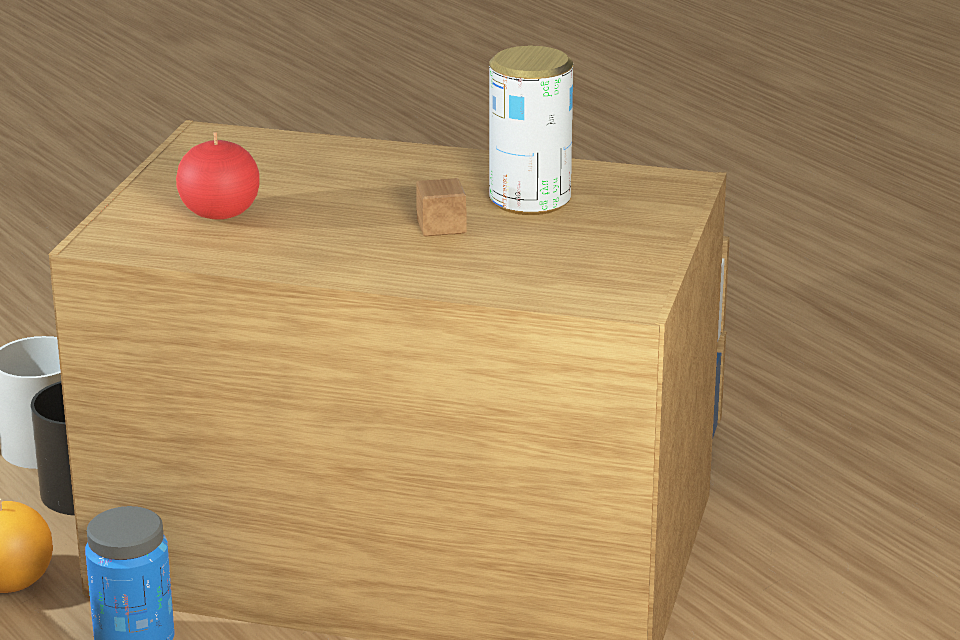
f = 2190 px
Estimate the camera's range to the jar at (129, 576). [meters] Round it. Just the number.
Answer:
1.7
distance from camera to point (406, 202)? [meters] Round it. Just the number.
Answer:
1.8
what is distance of the can at (530, 129) to the camera
[meters] Round it. Just the number.
Answer:
1.7
need distance the can at (530, 129) to the cube at (441, 207)
[meters] Round it. Just the number.
Answer:
0.1
